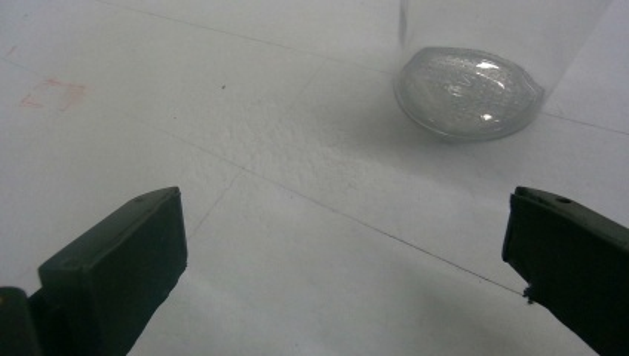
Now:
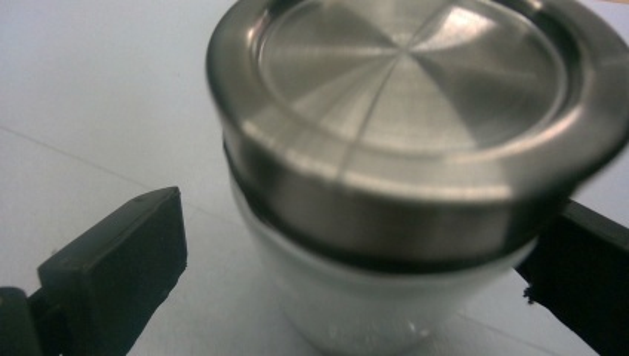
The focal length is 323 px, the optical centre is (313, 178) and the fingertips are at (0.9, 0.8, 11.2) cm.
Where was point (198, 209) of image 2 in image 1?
[327, 59]
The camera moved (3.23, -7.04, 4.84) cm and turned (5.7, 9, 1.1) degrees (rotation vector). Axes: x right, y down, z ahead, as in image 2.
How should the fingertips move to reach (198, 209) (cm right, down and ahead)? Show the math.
Match in image 1: (327, 59)
Lens distortion: small
With the camera's turn undone = (327, 59) rotated by (-5.7, -9, -1.1) degrees = (274, 94)
Parallax in y = 94 - 209 = -115 px
Pixels from centre = 94 - 178 = -84 px
Depth = (focal length * move down - pixels from centre * move ahead) / parallax = (323 * (-7.04) - (-84) * 4.84) / (-115) = (-2273.92 - (-406.56)) / (-115) = -1867.36 / (-115) = 16.2 cm
Right of the camera = (x - centre x) * depth / focal length = (198 - 313) * 16.2 / 323 = -5.8 cm
Down from the camera = (y - centre y) * depth / focal length = (209 - 178) * 16.2 / 323 = 1.6 cm
From the fingertips = (right, down, depth) - fingertips = (-5.8, 1.6, 16.2) - (0.9, 0.8, 11.2) = (-6.7, 0.8, 5.0) cm
Between the fingers? no
